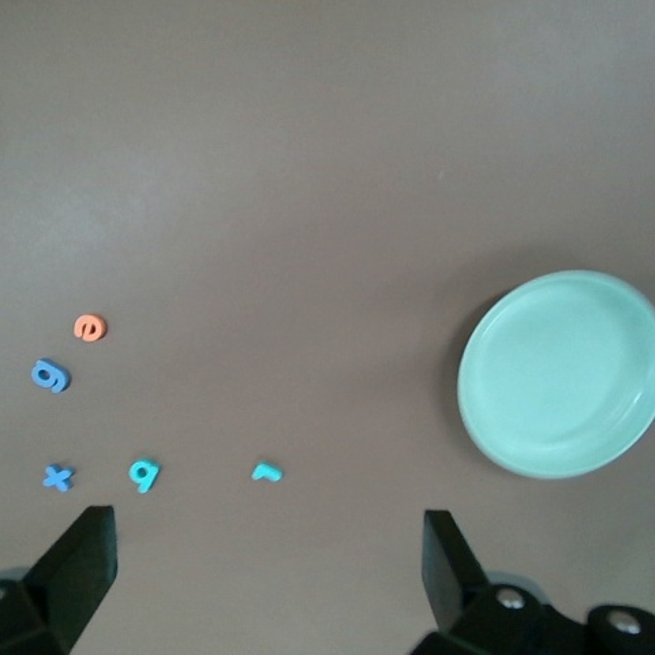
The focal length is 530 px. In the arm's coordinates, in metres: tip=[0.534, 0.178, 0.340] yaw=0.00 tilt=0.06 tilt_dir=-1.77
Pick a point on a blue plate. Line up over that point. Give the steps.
Blue plate: pixel (565, 371)
Going straight down, the gripper lands at: (298, 328)
Gap right in the picture ≈ 0.259 m
Gap up in the picture ≈ -0.045 m
Picture right, in the arm's axes = (cos(yaw), sin(yaw)) = (cos(0.00), sin(0.00)) = (1.000, 0.000)
Picture up, in the arm's axes = (-sin(yaw), cos(yaw)) = (0.000, 1.000)
Move = gap right × picture right + gap up × picture up = 0.259 × (1.000, 0.000) + (-0.045) × (0.000, 1.000) = (0.259, -0.045) m
Goal = tip + move = (0.534, 0.178) + (0.259, -0.045) = (0.793, 0.133) m
Distance to move = √(0.259² + (-0.045)²) = 0.263 m
Lined up before the move (within 0.02 m)? 0.263 ≥ 0.02, so no
